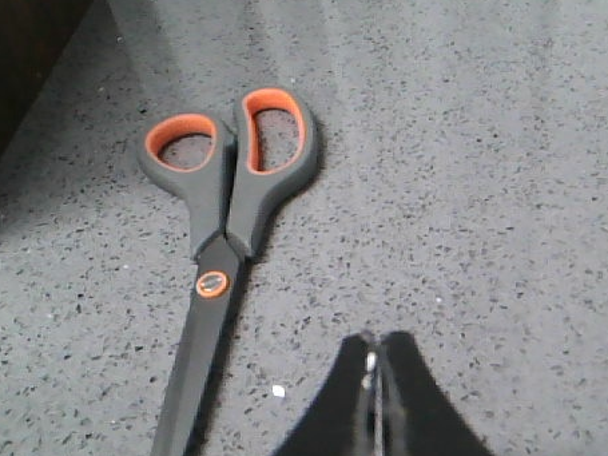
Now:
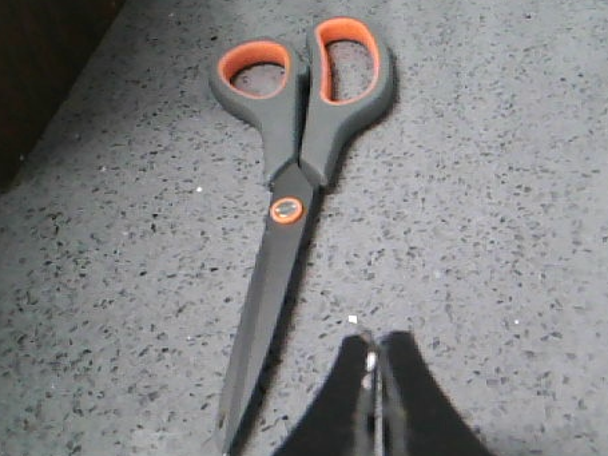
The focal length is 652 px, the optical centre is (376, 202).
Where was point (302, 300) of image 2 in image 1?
[228, 374]
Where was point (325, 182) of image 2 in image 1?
[251, 252]
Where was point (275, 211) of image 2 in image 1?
[201, 286]
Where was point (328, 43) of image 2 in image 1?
[255, 112]
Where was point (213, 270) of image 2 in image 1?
[138, 349]
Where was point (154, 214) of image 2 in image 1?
[79, 294]
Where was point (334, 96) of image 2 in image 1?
[261, 165]
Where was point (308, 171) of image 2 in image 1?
[233, 243]
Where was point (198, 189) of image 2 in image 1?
[124, 265]
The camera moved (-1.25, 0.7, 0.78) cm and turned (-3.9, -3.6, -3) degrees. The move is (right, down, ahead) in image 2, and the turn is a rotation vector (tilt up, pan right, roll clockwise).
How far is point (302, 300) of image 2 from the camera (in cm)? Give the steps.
Same point in image 1: (228, 374)
Lens distortion: small
Without the rotation = (228, 374) rotated by (3.9, 3.6, 3) degrees = (265, 319)
Disparity in x = 265 - 302 = -37 px
Pixels from centre = 265 - 376 = -111 px
Depth = (focal length * move right - pixels from centre * move ahead) / disparity = (652 * (-1.25) - (-111) * 0.78) / (-37) = (-815 - (-86.58)) / (-37) = -728.42 / (-37) = 19.7 cm
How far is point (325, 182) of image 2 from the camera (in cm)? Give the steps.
Same point in image 1: (251, 252)
Lens distortion: small
Without the rotation = (251, 252) rotated by (3.9, 3.6, 3) degrees = (292, 202)
Disparity in x = 292 - 325 = -33 px
Pixels from centre = 292 - 376 = -84 px
Depth = (focal length * move right - pixels from centre * move ahead) / disparity = (652 * (-1.25) - (-84) * 0.78) / (-33) = (-815 - (-65.52)) / (-33) = -749.48 / (-33) = 22.7 cm
